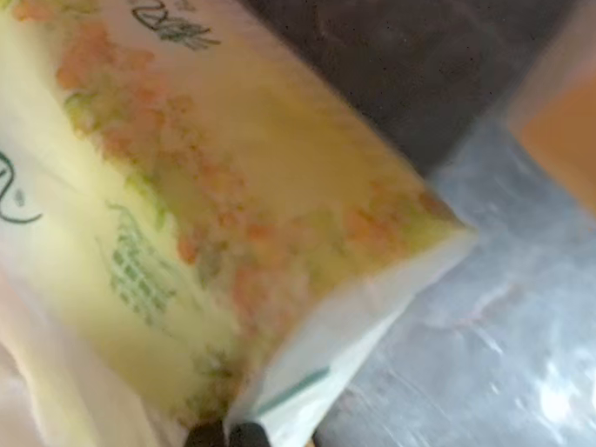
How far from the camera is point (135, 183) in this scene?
0.085m

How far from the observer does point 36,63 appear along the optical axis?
3.78 inches

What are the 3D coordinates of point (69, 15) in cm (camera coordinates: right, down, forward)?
(-4.2, -3.6, 9.9)

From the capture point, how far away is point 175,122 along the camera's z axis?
3.57 inches

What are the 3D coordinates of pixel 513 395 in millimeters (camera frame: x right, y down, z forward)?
(48, 35, 150)

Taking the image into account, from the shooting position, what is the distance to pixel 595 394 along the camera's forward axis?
139 millimetres

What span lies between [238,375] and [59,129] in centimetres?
4.7

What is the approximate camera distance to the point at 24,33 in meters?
0.098

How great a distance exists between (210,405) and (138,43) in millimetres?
58

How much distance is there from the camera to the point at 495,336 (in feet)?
0.480

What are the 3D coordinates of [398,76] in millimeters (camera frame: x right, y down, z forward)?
(22, -31, 134)

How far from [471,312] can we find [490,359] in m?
0.011

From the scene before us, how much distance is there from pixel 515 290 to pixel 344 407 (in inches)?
2.54

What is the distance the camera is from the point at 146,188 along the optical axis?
0.276 feet

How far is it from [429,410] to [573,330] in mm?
44

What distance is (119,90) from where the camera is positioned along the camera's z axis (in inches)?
3.62

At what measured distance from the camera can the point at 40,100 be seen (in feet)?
0.313
